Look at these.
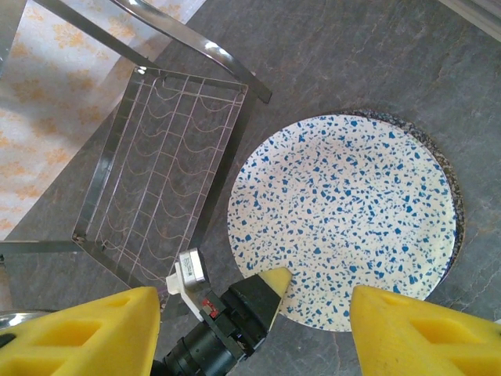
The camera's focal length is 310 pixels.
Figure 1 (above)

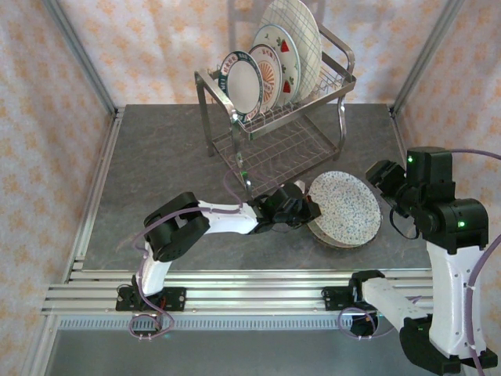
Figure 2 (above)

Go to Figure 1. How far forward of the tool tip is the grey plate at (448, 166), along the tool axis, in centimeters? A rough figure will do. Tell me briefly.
Roughly 26 cm ahead of the tips.
